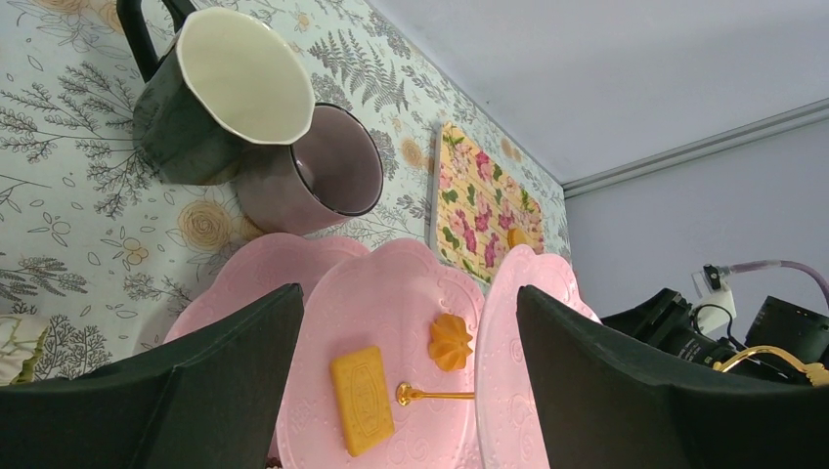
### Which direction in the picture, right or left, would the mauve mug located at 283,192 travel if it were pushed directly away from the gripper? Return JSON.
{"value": "left"}

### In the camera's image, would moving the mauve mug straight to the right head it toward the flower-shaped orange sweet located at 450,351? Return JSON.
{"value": "yes"}

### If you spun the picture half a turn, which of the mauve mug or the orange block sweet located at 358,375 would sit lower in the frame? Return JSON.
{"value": "the mauve mug"}

